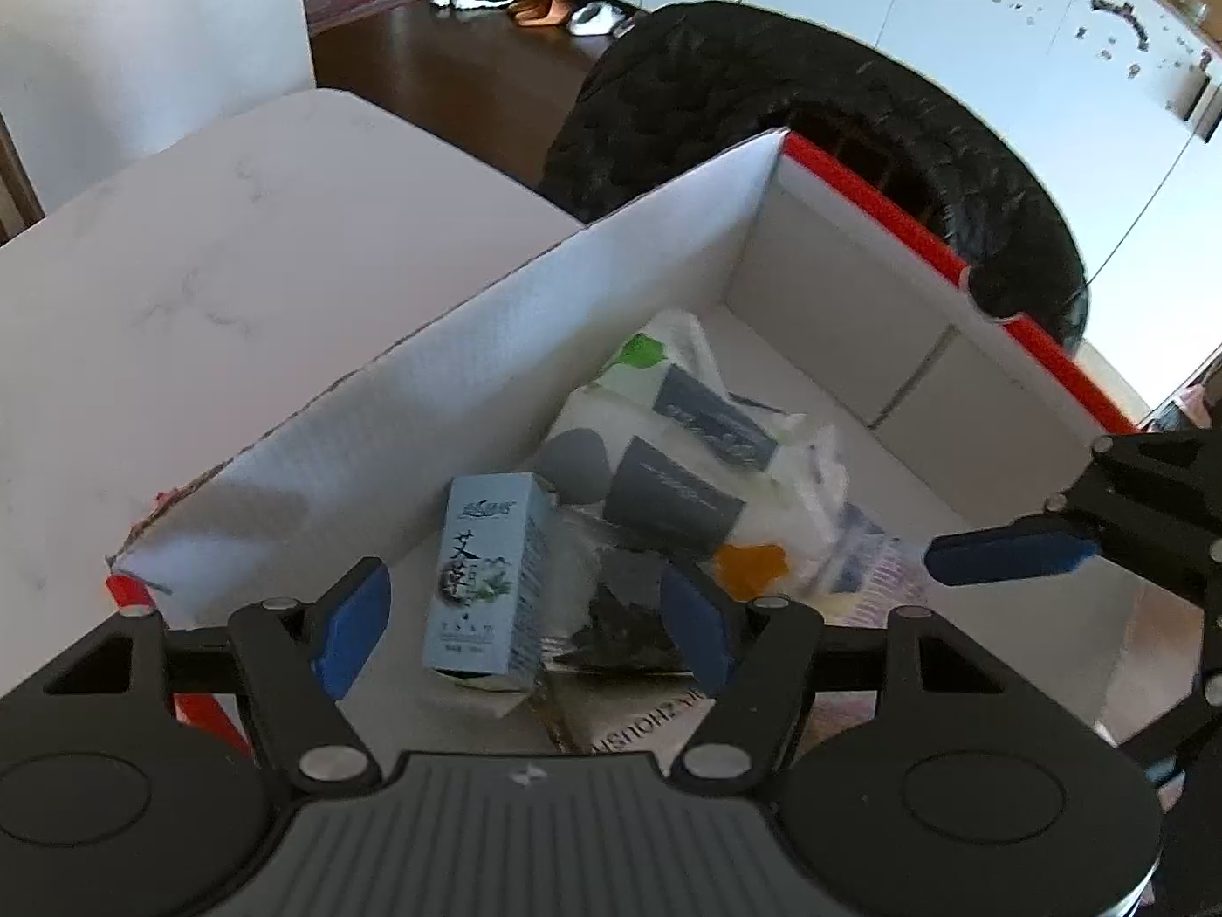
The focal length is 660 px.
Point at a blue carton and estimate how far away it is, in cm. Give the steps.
Position in the image: (485, 575)
Opposite edges: (477, 688), (508, 472)
Size in pixels = sqrt((508 - 477)**2 + (688 - 472)**2) = 218 px
Real size ~ 7.3 cm
Distance = focal length * real size / size in pixels = 660 * 7.3 / 218 = 22.1 cm
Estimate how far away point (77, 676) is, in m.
0.070
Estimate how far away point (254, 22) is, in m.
0.920
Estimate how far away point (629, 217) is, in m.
0.198
